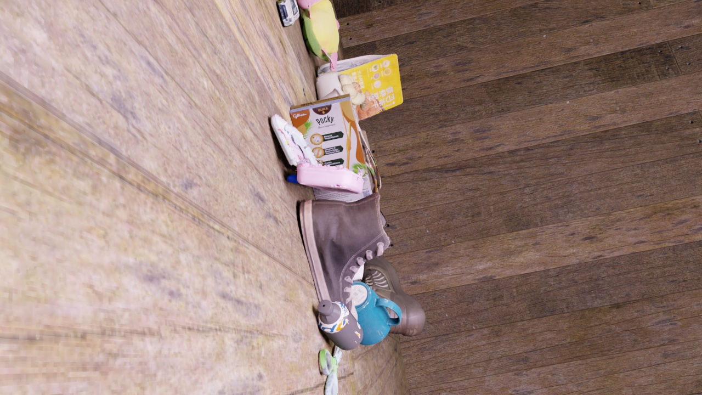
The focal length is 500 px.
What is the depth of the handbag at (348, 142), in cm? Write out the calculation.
Opposite edges: (335, 96), (350, 202)
Actual size ≈ 20.9 cm
Apparent size = √((350 - 335)² + (202 - 96)²) = 107 px
Depth = focal length · actual size / apparent size = 500 · 20.9 / 107 = 97.7 cm
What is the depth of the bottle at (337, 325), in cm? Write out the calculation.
Opposite edges: (339, 301), (339, 348)
Actual size ≈ 6.6 cm
Apparent size = 348 - 301 = 47 px
Depth = focal length · actual size / apparent size = 500 · 6.6 / 47 = 70.2 cm
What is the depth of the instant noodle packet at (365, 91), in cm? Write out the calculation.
Opposite edges: (315, 87), (401, 87)
Actual size ≈ 23.9 cm
Apparent size = 401 - 315 = 86 px
Depth = focal length · actual size / apparent size = 500 · 23.9 / 86 = 139.0 cm
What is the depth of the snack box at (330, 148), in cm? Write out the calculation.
Opposite edges: (318, 100), (350, 202)
Actual size ≈ 18.4 cm
Apparent size = √((350 - 318)² + (202 - 100)²) = 107 px
Depth = focal length · actual size / apparent size = 500 · 18.4 / 107 = 86.0 cm
